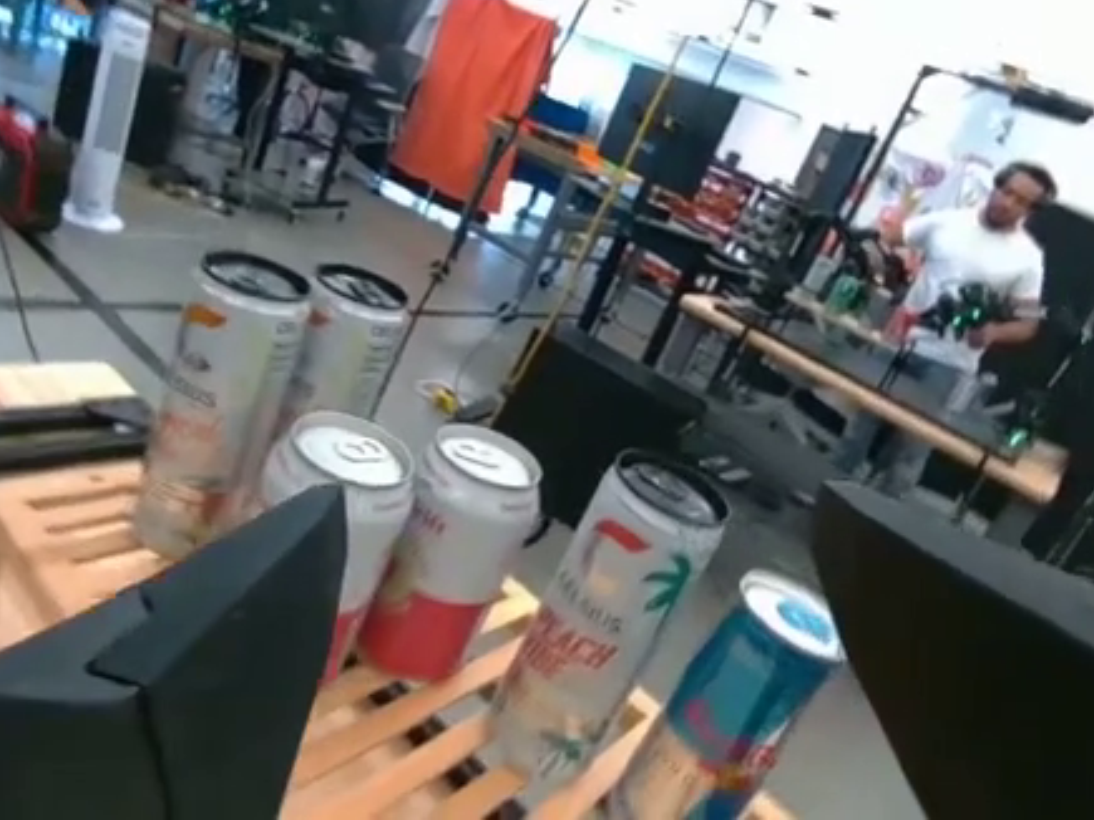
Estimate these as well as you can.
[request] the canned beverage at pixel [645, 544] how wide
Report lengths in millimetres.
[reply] ~52 millimetres
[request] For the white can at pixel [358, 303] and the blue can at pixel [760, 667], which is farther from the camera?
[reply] The white can
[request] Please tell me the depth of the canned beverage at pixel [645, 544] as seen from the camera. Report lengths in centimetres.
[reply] ~34 centimetres
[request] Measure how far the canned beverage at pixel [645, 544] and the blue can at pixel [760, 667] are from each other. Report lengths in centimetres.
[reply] ~7 centimetres
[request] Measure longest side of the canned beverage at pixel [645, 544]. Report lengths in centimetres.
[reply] ~17 centimetres
